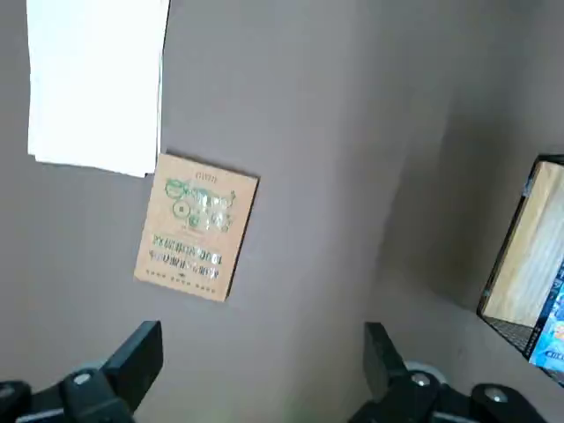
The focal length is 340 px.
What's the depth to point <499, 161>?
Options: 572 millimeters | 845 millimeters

572 millimeters

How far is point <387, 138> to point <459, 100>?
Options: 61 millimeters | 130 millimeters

130 millimeters

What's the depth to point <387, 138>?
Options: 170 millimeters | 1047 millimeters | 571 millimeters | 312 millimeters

571 millimeters

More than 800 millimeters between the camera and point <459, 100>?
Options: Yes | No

No

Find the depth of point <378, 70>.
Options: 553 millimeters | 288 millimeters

553 millimeters

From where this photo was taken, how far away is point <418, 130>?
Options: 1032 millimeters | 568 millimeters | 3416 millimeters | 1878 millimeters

568 millimeters

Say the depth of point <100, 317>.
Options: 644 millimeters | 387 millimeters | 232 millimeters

644 millimeters

